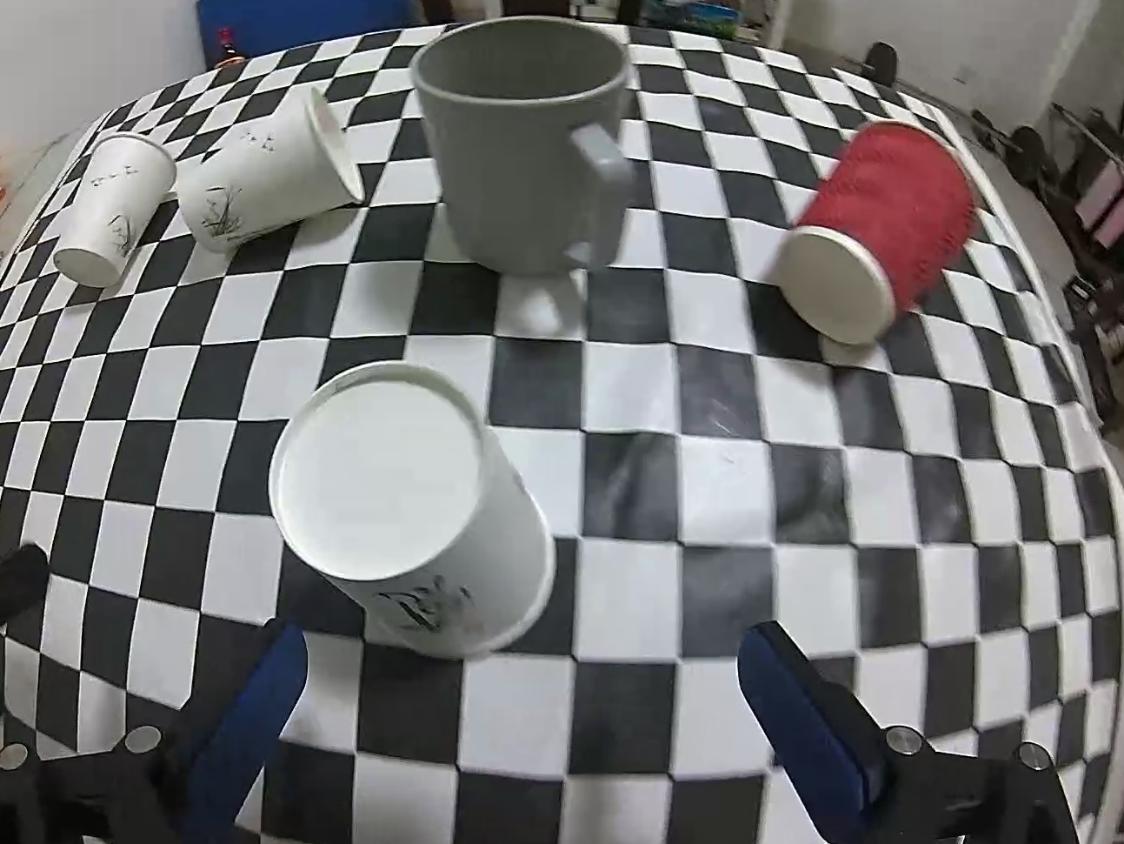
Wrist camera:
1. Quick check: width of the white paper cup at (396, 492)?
That'd be about 48 mm.
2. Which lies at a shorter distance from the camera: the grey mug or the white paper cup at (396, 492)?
The white paper cup sits closer.
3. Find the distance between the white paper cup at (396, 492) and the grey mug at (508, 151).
Around 134 mm, point to point.
